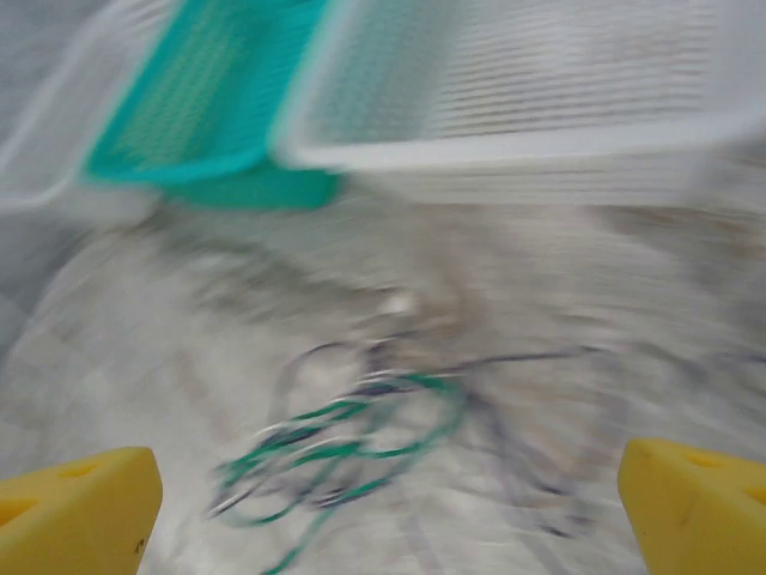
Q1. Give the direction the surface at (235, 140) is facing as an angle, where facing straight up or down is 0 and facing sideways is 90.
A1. 2°

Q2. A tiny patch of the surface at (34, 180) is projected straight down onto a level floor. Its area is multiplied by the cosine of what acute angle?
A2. 87°

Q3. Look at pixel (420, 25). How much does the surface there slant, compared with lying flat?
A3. 73°

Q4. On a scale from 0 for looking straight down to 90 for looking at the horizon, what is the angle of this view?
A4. 39°

